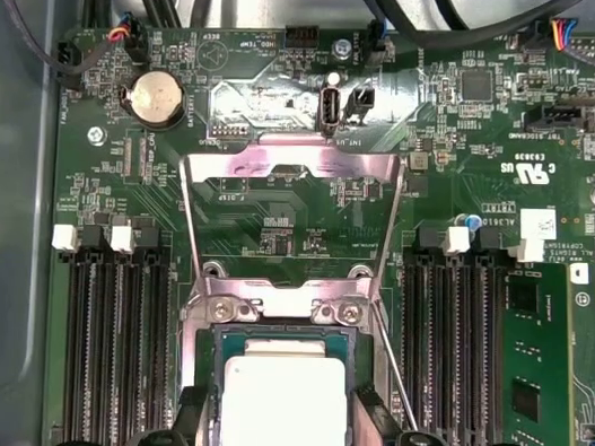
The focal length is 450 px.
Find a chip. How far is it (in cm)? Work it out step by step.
Location: (477, 82)
Edge pixels: (477, 70), (477, 101)
Apparent size = 101 - 70 = 31 px
Physical size ≈ 1.2 cm
Distance from the camera = focal length · physical size / apparent size = 450 · 1.2 / 31 = 17.4 cm
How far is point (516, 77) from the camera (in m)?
0.171
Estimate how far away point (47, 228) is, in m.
0.170
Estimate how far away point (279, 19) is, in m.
0.190
